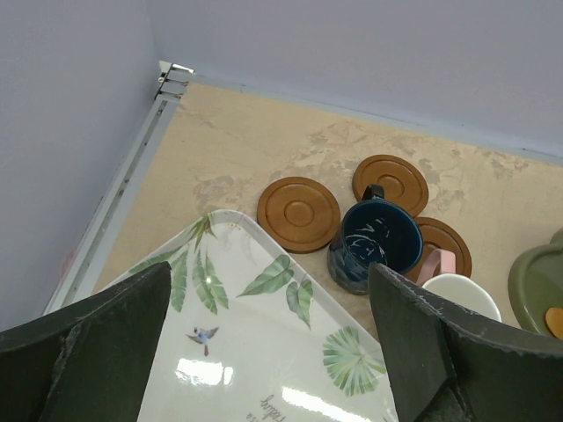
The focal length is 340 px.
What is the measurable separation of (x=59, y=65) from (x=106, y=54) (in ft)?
0.296

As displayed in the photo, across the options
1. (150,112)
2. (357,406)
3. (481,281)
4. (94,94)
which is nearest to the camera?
(357,406)

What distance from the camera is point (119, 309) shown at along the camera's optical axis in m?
0.101

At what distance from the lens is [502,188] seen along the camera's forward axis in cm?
52.3

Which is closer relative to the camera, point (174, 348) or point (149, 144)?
point (174, 348)

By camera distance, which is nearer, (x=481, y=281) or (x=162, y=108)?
(x=481, y=281)

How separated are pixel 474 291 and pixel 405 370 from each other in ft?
0.838

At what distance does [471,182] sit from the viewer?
0.521m

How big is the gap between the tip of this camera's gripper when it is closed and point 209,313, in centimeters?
25.5

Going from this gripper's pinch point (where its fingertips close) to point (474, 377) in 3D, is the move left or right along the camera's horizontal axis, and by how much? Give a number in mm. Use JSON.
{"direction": "right", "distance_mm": 45}

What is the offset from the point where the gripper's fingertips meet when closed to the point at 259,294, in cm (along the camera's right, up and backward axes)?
(-2.3, -6.8, -24.6)

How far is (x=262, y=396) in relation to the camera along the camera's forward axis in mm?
343

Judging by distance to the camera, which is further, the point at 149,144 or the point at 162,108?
the point at 162,108

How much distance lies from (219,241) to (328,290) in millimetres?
145

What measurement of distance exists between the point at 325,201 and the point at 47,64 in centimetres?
33.9

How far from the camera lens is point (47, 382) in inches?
2.79

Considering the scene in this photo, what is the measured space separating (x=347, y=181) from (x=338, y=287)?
0.520ft

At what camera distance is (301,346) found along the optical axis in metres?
0.371

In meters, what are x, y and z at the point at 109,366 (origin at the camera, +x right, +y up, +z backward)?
(-0.050, -0.043, -0.095)

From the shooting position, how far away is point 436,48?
0.473 m

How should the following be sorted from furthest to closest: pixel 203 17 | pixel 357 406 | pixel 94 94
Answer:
pixel 203 17, pixel 94 94, pixel 357 406

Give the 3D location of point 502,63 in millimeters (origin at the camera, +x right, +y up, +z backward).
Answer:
(301, 209, -473)

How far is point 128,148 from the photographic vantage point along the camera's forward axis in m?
0.499

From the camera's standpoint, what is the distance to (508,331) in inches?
3.03

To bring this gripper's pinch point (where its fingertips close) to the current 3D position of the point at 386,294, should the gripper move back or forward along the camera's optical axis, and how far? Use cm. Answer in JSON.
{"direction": "back", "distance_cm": 2.6}

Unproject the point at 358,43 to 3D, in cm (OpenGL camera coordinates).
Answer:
(10.2, 24.4, -48.7)

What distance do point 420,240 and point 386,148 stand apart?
8.43 inches
